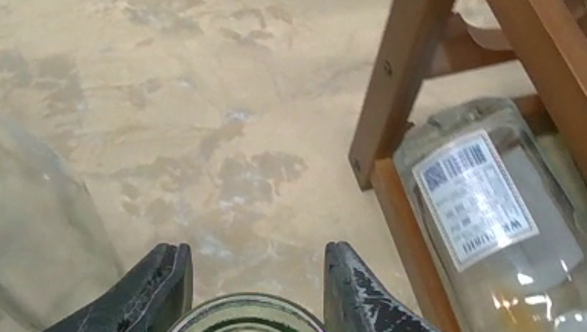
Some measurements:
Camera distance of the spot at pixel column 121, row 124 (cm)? About 47.0 centimeters
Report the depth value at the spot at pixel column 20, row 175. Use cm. About 22.5 centimeters
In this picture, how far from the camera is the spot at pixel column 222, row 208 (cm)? About 44.5 centimeters
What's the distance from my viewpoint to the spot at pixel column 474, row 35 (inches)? About 13.6 inches
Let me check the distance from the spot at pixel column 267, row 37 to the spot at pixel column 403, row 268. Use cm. About 20.9 centimeters
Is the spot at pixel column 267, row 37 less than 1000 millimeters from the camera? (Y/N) Y
